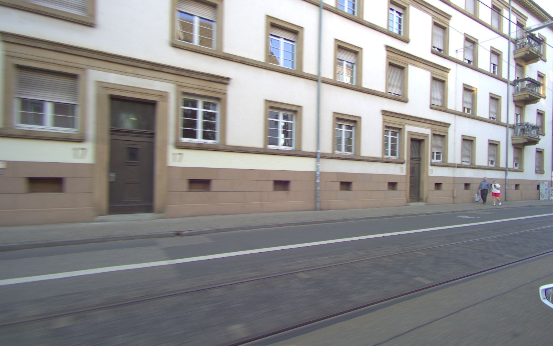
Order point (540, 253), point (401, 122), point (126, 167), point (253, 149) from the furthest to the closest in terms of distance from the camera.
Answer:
point (401, 122) > point (253, 149) > point (126, 167) > point (540, 253)

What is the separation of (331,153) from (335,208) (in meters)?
2.35

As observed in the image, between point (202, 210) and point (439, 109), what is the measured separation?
15.4 meters

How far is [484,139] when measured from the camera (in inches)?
792

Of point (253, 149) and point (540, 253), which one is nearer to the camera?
point (540, 253)

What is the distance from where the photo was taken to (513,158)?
23077mm

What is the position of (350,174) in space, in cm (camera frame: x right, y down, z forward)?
(340, -2, 1347)

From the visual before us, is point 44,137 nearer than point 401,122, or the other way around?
point 44,137

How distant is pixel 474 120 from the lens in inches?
764

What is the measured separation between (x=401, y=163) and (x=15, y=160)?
15784 millimetres

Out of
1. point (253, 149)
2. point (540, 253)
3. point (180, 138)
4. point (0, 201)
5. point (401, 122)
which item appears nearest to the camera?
point (540, 253)

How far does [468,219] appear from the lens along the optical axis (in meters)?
10.8

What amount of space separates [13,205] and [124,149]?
2975 millimetres

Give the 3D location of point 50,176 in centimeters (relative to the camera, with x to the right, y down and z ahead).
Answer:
(-639, 2, 793)

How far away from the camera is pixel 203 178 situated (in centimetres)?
1017

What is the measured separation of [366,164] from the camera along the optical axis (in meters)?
14.0

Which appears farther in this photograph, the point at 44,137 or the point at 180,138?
the point at 180,138

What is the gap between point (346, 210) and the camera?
12.0m

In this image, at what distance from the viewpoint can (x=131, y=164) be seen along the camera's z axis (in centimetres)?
900

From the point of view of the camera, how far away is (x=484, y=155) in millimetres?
20108

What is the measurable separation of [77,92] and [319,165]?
8.93 m

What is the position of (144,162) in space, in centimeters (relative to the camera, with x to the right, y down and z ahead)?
(-436, -38, 924)

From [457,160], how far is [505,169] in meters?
6.95
